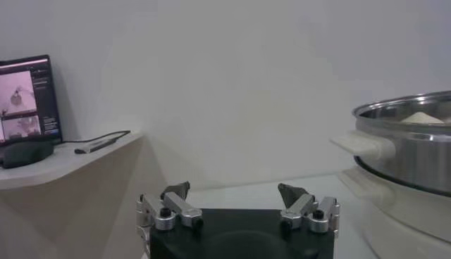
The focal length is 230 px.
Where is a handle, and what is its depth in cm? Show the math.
Position in the image: (367, 146)
Edges: (336, 137), (394, 154)
Apparent size = √((394 - 336)² + (154 - 137)²) = 60 px
Actual size ≈ 8.0 cm
Depth = focal length × actual size / apparent size = 230 × 8.0 / 60 = 30.7 cm
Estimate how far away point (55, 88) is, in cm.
69.9
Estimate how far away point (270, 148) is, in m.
0.664
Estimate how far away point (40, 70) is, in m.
0.678
